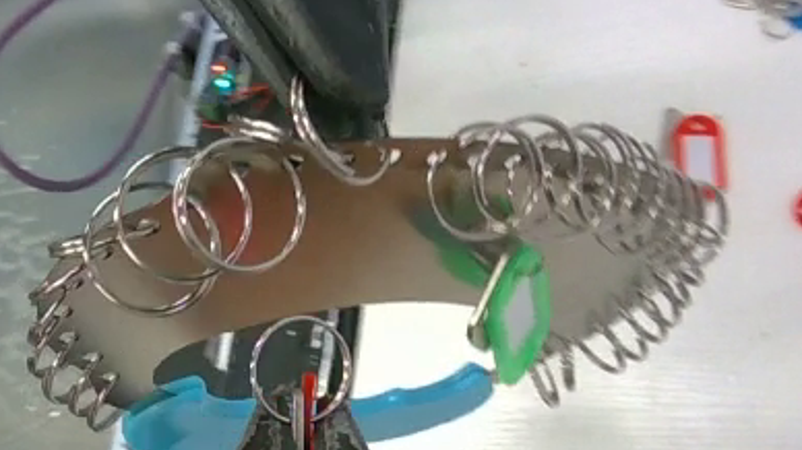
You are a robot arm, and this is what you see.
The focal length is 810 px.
What's the range from the camera to the red tag at x=697, y=137?

Approx. 39.3 centimetres.

will need to grip the red tag at x=697, y=137, how wide is it

Approx. 2.4 centimetres.

Quick one: depth of the green tag at x=517, y=308?

Approx. 14.3 centimetres.

